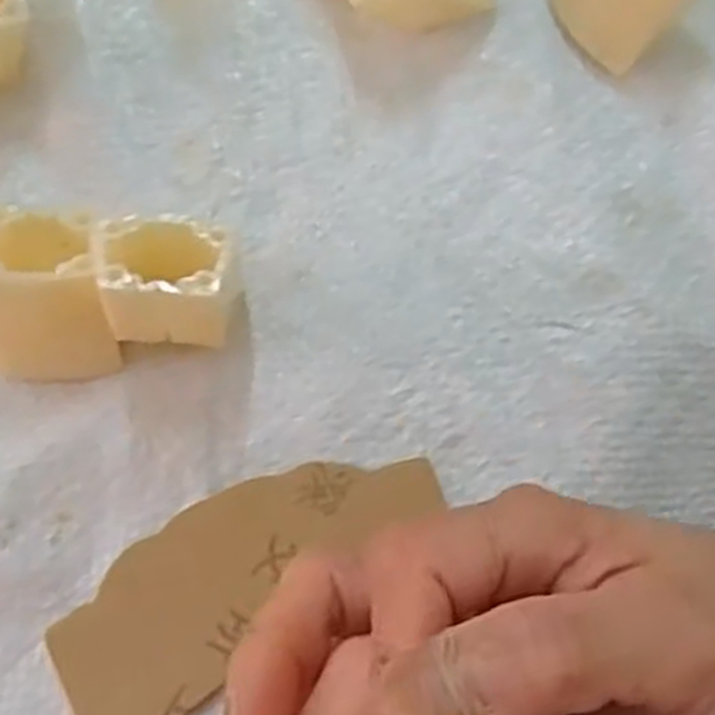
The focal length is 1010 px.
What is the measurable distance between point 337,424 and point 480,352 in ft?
0.15

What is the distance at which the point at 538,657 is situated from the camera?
166 mm

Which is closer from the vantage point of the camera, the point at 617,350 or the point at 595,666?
the point at 595,666

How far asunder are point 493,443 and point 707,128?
118mm

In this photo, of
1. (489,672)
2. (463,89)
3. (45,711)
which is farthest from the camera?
(463,89)

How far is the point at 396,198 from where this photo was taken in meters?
0.31

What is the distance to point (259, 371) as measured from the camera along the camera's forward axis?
300mm

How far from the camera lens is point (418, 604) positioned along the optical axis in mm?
186

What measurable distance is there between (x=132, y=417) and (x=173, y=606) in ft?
0.18

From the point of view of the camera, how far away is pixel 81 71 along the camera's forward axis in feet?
1.09

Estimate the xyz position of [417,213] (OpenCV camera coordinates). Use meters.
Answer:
(0.019, -0.044, 0.310)

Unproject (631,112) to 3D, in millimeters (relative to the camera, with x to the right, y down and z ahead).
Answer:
(85, -76, 311)

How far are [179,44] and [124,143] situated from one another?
1.51 inches

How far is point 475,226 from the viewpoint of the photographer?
1.004 feet

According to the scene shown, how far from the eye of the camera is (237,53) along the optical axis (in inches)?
13.00

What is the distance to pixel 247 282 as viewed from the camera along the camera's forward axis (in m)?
0.31

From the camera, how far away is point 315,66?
1.070ft

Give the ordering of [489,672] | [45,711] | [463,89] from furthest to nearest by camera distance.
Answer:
[463,89]
[45,711]
[489,672]

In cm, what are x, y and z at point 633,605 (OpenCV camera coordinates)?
(4.8, 4.3, 17.3)

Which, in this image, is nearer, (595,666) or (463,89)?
(595,666)

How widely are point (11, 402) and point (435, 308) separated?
126 millimetres

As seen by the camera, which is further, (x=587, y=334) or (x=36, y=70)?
(x=36, y=70)

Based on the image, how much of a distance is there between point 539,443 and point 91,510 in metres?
0.13
